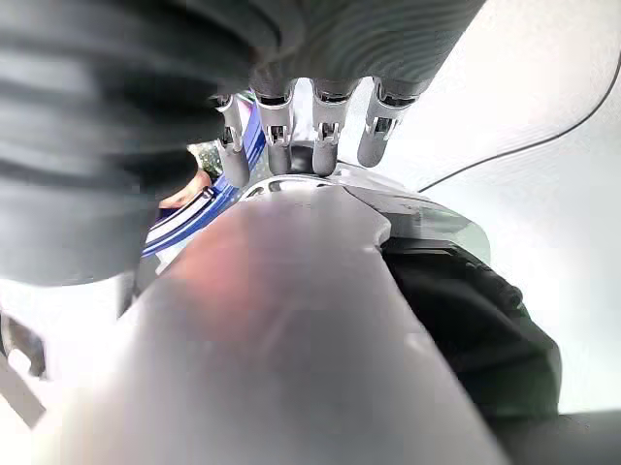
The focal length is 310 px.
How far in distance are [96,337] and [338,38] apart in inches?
3.44

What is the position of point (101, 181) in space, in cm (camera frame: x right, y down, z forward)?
(-3.1, -1.0, 4.9)

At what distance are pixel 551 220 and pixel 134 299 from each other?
0.80 m

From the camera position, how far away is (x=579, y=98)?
0.58 meters

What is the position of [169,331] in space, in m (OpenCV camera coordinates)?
(-0.027, 0.018, 0.065)

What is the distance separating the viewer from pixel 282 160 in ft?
0.54

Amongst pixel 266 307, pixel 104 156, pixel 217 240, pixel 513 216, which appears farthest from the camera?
pixel 513 216

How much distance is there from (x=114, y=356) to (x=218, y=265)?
32 mm

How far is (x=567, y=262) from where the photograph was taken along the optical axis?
2.139ft

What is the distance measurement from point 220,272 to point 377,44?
71 mm

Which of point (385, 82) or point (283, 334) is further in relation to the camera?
point (385, 82)

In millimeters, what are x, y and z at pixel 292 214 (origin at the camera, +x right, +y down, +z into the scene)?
(-1, -12, 112)

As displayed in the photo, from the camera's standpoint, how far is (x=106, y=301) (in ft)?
0.21

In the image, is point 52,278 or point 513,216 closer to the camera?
point 52,278

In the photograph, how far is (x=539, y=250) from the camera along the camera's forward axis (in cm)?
65.6

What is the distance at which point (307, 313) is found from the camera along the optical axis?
6.9 cm

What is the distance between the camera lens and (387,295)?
0.256ft

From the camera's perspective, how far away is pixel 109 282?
6.2 cm

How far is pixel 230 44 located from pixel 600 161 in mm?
826

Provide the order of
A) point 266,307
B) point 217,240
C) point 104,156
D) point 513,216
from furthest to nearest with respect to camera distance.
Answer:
1. point 513,216
2. point 217,240
3. point 266,307
4. point 104,156

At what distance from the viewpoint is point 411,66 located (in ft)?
0.29

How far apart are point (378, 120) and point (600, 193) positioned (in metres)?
0.74

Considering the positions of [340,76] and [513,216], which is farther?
[513,216]
